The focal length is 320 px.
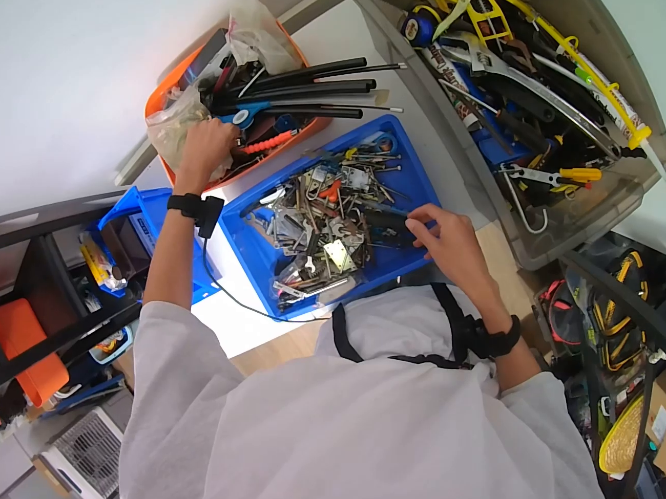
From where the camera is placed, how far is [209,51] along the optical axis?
48.5cm

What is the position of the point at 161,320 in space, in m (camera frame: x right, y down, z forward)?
(-0.217, 0.092, 0.353)

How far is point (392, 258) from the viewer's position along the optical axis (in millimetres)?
687

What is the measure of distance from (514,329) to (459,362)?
0.341 feet

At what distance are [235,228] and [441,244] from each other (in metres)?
0.477

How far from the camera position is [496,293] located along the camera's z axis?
0.368 m

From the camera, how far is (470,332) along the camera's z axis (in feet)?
1.320

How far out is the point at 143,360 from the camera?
31.4 centimetres

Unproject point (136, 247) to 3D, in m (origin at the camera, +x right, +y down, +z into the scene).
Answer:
(-0.490, -0.004, 0.680)

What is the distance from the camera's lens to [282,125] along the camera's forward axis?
523mm

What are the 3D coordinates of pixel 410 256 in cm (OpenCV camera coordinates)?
(16.9, 1.4, 66.9)

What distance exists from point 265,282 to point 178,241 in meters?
0.335

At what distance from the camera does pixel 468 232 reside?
381 mm

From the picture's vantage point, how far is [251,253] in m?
0.731

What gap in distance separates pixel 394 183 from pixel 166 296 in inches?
19.02

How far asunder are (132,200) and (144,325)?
421mm

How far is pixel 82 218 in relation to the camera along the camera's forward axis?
2.768 ft

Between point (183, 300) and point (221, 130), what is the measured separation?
27.2 cm
